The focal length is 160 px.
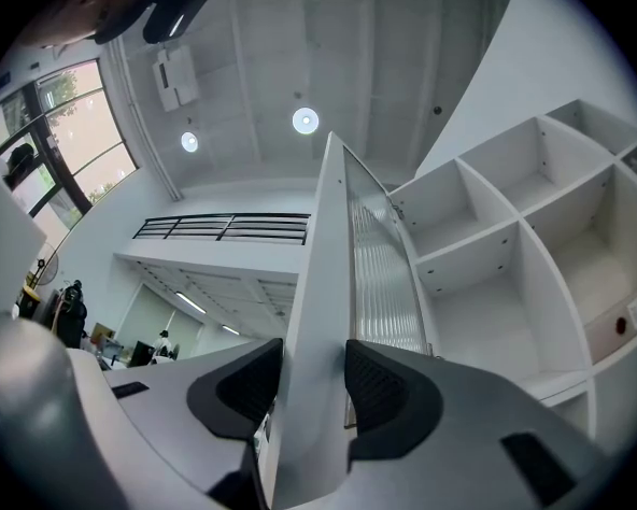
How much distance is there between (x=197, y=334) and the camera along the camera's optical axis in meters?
5.002

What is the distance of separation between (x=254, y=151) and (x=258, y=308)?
3770 mm

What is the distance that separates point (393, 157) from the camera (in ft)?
12.131

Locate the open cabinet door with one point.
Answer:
[337,293]

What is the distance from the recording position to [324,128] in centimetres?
335.2

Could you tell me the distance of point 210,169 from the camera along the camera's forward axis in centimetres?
379.1

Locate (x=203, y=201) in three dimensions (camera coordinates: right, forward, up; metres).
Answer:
(-2.769, 3.385, 1.321)

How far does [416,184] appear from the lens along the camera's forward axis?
49.3 cm

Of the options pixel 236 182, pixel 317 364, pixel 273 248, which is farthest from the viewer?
pixel 236 182

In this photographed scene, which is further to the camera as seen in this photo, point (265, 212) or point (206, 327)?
point (206, 327)

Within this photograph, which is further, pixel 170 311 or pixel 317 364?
pixel 170 311

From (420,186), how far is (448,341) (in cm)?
50.9

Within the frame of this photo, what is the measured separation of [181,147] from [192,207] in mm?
1840

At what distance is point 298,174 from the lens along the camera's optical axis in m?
3.633

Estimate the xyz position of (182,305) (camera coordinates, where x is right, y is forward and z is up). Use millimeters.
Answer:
(-3862, 3684, -1386)

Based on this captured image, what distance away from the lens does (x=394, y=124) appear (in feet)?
10.252

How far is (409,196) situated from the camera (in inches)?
20.97

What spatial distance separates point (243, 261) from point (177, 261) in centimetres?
122.8
